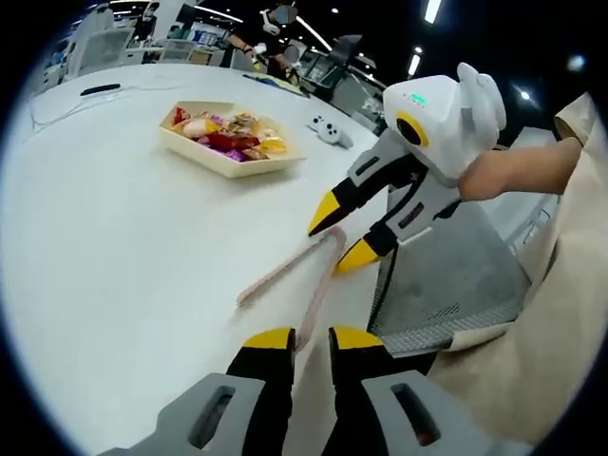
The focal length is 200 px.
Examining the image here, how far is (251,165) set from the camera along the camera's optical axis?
0.19m

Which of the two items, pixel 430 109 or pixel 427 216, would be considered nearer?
pixel 430 109

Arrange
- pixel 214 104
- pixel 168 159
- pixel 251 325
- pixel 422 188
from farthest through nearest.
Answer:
pixel 214 104, pixel 168 159, pixel 422 188, pixel 251 325

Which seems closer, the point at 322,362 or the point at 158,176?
the point at 322,362

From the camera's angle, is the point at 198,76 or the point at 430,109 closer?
the point at 430,109

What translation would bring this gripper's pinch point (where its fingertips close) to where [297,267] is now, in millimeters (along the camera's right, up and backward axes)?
(-7, 20, -50)

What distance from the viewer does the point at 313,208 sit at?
247 millimetres

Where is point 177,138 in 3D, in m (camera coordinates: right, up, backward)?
(-0.137, 0.099, -0.160)

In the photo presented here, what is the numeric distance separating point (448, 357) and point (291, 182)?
26.3 centimetres

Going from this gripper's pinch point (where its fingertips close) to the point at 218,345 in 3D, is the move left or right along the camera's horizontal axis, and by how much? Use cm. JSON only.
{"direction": "left", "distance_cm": 5.2}

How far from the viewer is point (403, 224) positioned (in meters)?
0.15

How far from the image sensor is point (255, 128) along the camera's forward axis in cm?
28.5

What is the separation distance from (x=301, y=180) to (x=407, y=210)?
0.17m

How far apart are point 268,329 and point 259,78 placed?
1239 mm

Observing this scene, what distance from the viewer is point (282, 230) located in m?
0.19

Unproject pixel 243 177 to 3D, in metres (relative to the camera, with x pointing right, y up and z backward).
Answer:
(-0.076, 0.064, -0.220)

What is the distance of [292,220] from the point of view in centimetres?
21.1

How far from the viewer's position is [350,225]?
10.43 inches

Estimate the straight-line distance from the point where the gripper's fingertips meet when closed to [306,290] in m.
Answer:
0.04

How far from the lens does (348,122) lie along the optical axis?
111.6 centimetres

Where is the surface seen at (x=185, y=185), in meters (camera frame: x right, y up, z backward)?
(-0.119, 0.045, -0.165)

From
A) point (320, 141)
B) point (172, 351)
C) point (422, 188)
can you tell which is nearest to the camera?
point (172, 351)

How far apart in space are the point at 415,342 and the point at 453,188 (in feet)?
0.42

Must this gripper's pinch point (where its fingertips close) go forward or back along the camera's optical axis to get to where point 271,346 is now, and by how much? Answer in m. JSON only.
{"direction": "back", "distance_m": 0.043}

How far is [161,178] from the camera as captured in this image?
0.15 m

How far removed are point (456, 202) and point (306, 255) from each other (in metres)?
0.14

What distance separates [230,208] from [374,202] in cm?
28.1
